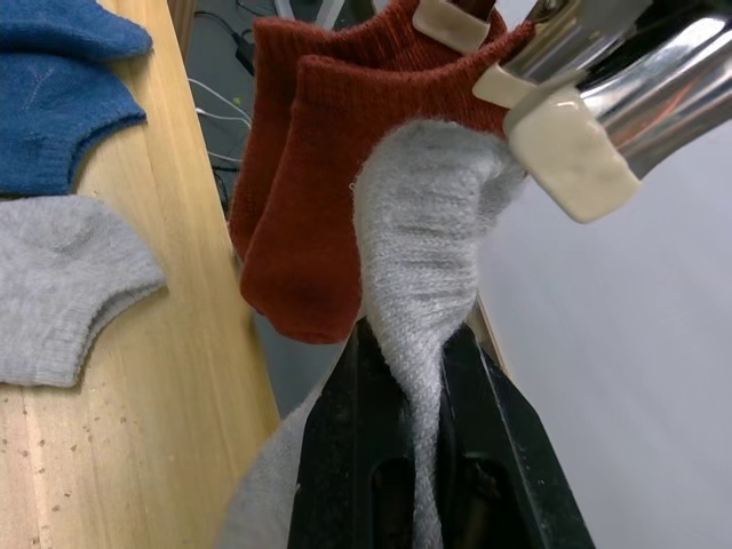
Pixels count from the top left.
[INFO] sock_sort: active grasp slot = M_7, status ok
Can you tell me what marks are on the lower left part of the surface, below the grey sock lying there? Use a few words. Small, scattered dark specks
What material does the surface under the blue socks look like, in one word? Wood
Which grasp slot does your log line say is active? The active grasp slot is M_7.
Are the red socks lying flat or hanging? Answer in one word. Hanging
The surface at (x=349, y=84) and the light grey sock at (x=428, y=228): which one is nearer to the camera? the light grey sock at (x=428, y=228)
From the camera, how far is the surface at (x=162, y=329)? approximately 8.8 inches
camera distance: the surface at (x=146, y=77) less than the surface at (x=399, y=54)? no
